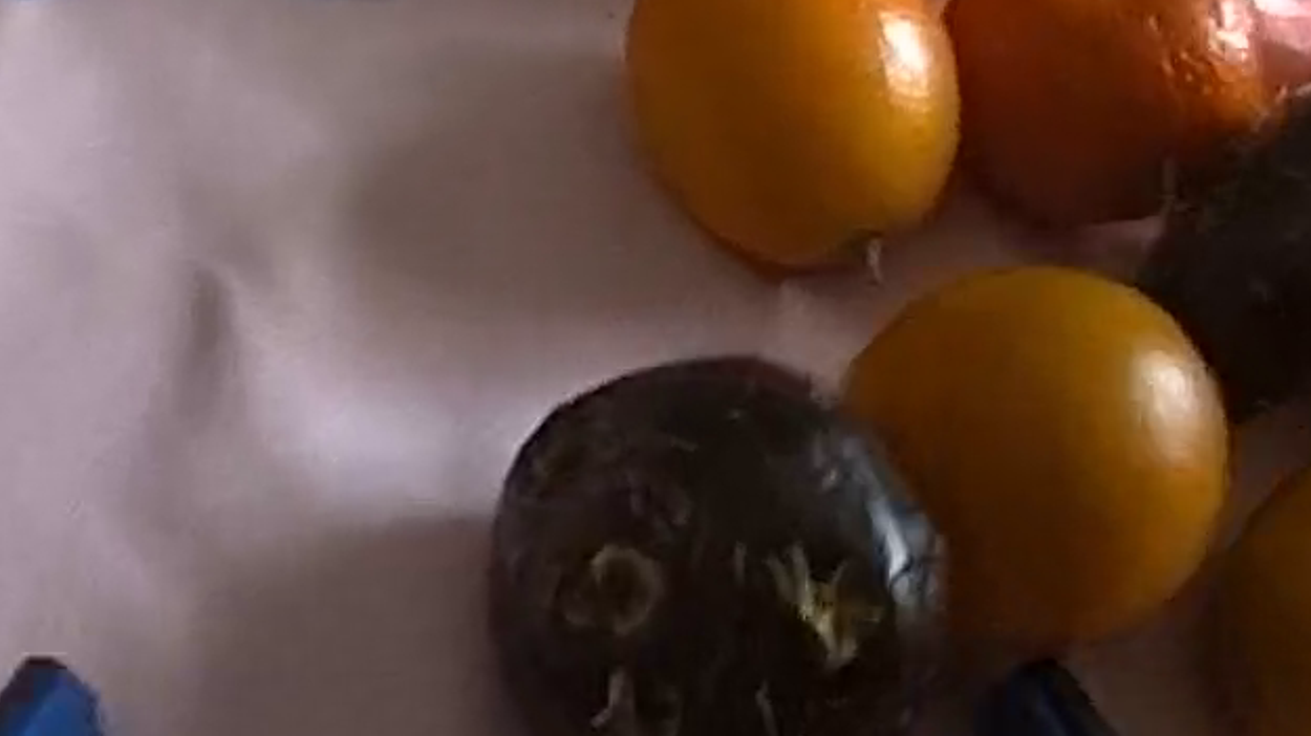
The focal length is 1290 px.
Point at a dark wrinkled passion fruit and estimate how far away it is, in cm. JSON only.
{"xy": [718, 577], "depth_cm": 9.3}
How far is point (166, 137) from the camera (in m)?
0.153
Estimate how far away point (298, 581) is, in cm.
12.4
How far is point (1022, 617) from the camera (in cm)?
10.3
